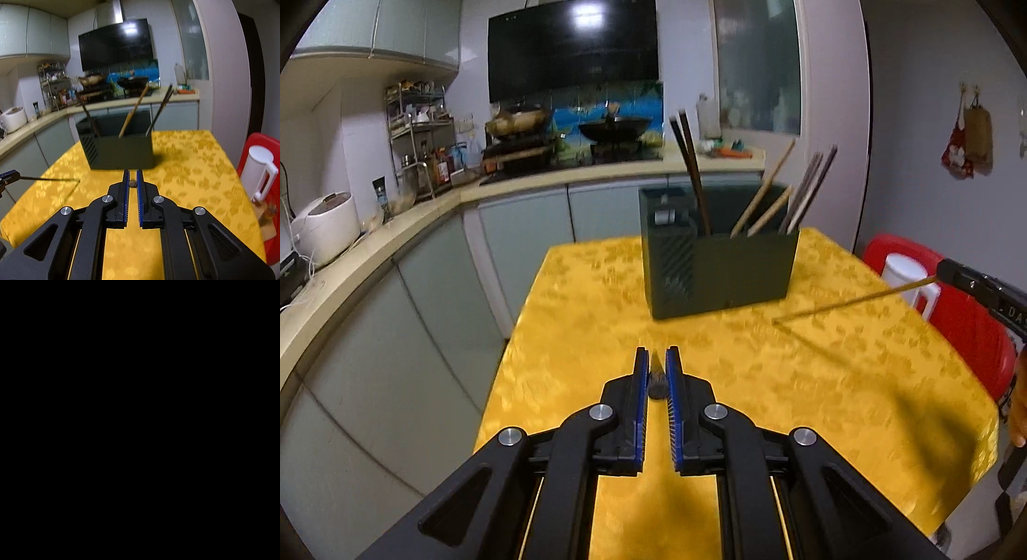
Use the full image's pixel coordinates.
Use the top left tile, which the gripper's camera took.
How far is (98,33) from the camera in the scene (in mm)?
1101

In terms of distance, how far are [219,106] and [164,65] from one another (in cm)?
93.8

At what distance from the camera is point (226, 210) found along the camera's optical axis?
0.21 metres

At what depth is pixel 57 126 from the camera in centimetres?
100.5

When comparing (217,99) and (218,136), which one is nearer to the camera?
(217,99)

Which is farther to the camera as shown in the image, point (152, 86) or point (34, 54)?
point (152, 86)

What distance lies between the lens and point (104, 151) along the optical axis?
0.37m

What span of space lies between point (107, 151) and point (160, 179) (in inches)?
6.60

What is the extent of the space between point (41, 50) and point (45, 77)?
1.121 ft

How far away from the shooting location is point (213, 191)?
269 mm

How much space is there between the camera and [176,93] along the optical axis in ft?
3.44

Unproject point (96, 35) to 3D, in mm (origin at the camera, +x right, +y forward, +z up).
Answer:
(-482, 1120, 1205)

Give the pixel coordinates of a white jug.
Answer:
(259,170)

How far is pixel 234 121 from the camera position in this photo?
2.325 ft

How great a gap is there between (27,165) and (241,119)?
4.869 ft

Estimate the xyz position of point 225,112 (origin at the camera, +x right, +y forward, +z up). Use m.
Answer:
(0.544, 0.696, 0.170)

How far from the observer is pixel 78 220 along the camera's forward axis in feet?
0.20

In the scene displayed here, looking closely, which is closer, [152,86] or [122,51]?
[122,51]

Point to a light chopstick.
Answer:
(132, 182)
